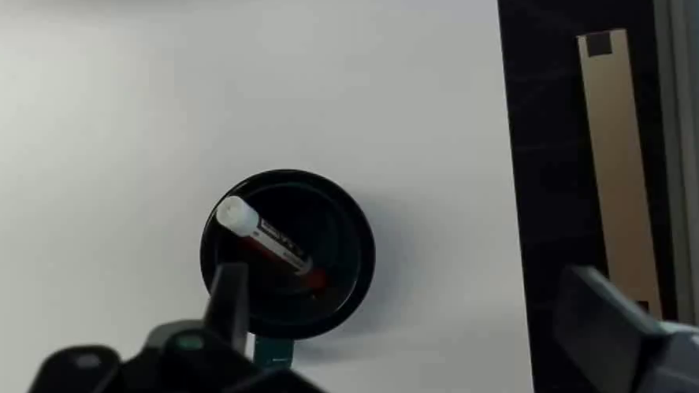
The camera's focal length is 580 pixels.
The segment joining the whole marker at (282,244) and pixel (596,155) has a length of 1055 millimeters.
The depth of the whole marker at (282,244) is 351 millimeters.
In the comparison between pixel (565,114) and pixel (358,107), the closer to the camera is pixel (358,107).
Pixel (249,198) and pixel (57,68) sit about 189 millimeters from each other.
